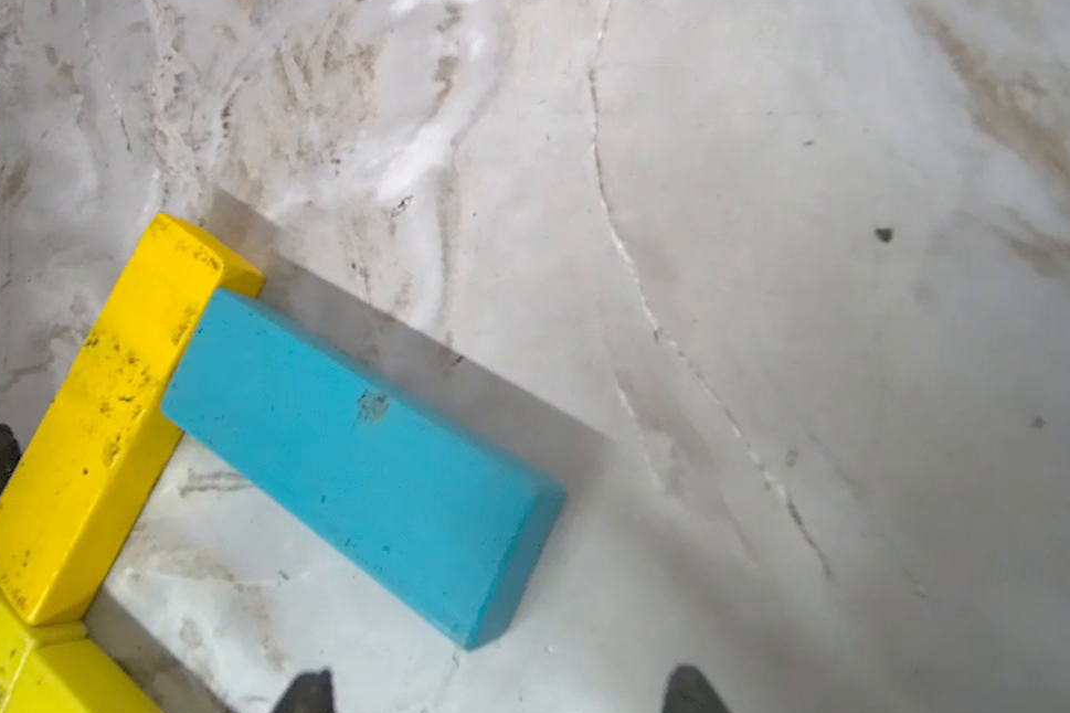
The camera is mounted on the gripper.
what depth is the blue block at 13.3cm or so.
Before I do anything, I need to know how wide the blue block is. Maybe 3.0cm.
